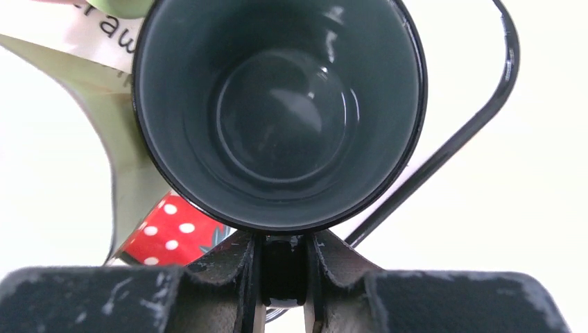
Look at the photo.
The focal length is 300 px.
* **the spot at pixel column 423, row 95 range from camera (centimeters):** 10
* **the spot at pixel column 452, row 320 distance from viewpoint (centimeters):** 3
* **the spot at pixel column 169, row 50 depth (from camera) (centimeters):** 10
